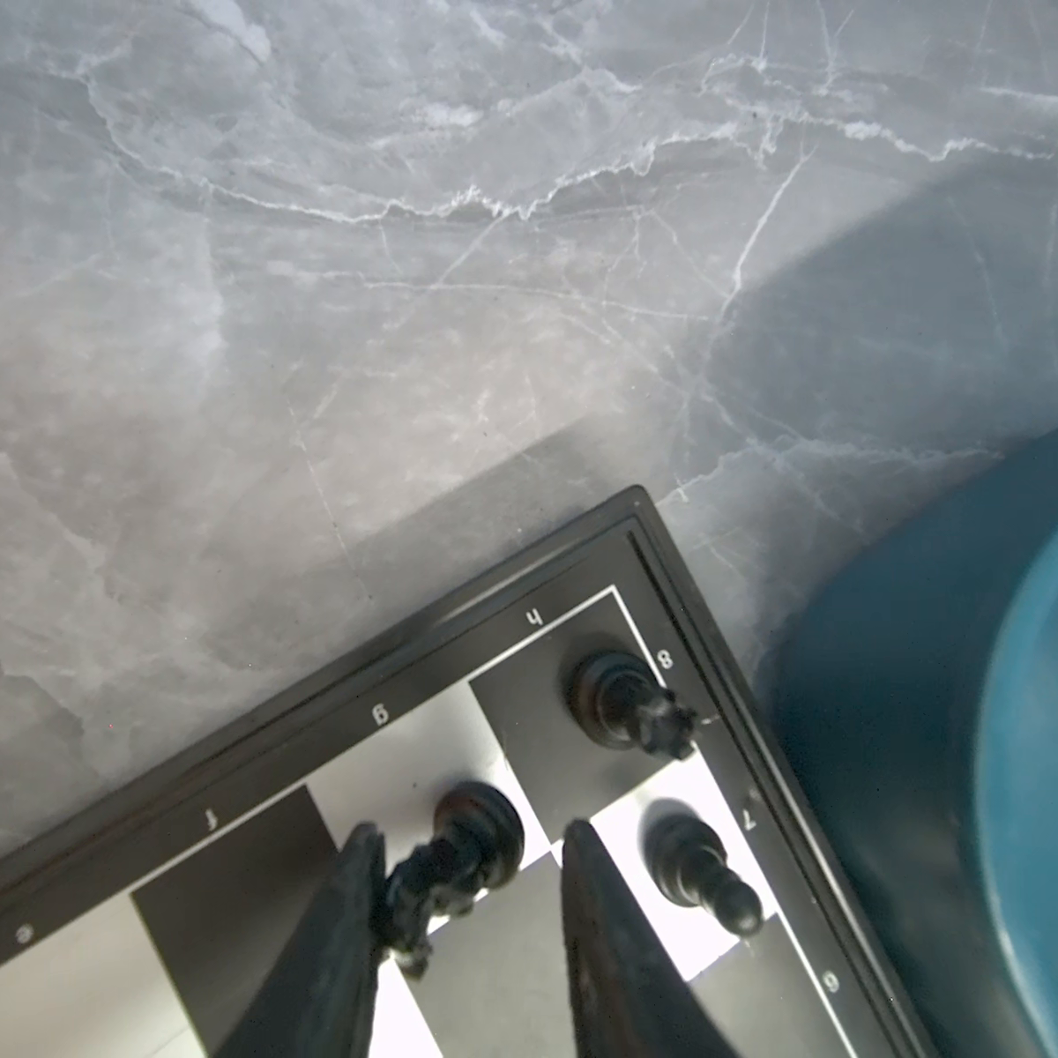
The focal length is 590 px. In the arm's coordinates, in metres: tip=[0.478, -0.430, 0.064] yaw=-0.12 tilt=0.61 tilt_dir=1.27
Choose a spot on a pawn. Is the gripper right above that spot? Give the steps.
Pawn: pixel (692, 872)
Spot straight below the gripper: (460, 826)
Error right in the image ~ 0.042 m
Error up in the image ~ -0.008 m
Image right, in the arm's axes = (cos(yaw), sin(yaw)) = (cos(-0.12), sin(-0.12)) = (0.993, -0.120)
Image up, in the arm's axes = (-sin(yaw), cos(yaw)) = (0.120, 0.993)
Move = error right * image right + error up * image up = 0.042 * (0.993, -0.120) + (-0.008) * (0.120, 0.993) = (0.041, -0.013) m
New position = tip + move = (0.478, -0.430) + (0.041, -0.013) = (0.519, -0.443) m
Length of the move = sqrt(0.041**2 + (-0.013)**2) = 0.043 m
Lined up (within 0.02 m)? 0.043 >= 0.02, so no
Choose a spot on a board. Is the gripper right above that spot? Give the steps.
Board: pixel (110, 942)
Spot straight below the gripper: (460, 826)
Error right in the image ~ -0.063 m
Error up in the image ~ -0.019 m
Image right, in the arm's axes = (cos(yaw), sin(yaw)) = (cos(-0.12), sin(-0.12)) = (0.993, -0.120)
Image up, in the arm's axes = (-sin(yaw), cos(yaw)) = (0.120, 0.993)
Move = error right * image right + error up * image up = -0.063 * (0.993, -0.120) + (-0.019) * (0.120, 0.993) = (-0.065, -0.011) m
New position = tip + move = (0.478, -0.430) + (-0.065, -0.011) = (0.413, -0.441) m
Length of the move = sqrt((-0.065)**2 + (-0.011)**2) = 0.066 m
Lined up (within 0.02 m)? 0.066 >= 0.02, so no
